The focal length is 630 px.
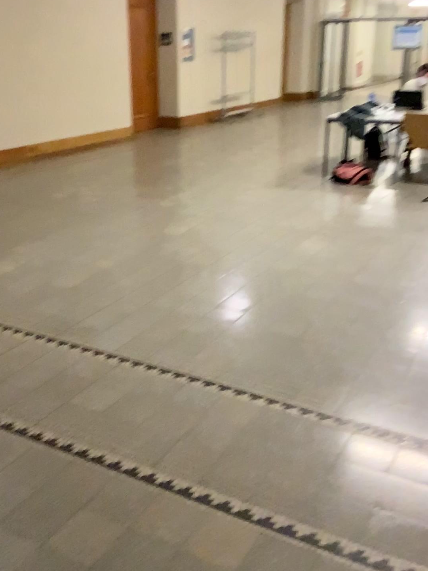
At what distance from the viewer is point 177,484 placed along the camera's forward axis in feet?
7.88

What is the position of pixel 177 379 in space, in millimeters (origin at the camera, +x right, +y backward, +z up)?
(-182, -3139, -463)

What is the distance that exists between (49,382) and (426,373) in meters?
1.88

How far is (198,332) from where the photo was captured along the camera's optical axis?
12.0ft

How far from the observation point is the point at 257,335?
11.9 ft

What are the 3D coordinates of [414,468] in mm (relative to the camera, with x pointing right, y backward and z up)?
(781, -2512, -712)

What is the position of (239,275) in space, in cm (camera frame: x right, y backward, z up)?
(18, -452, 7)

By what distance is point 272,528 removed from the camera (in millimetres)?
2197

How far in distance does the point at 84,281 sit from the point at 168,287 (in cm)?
59

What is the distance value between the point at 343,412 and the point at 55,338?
164 centimetres

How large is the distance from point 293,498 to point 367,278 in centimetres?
245

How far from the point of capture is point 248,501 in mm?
2320

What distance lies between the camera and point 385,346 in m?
3.50

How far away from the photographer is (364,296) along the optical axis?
13.7ft

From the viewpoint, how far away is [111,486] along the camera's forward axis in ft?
7.83

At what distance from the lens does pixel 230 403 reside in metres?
2.94
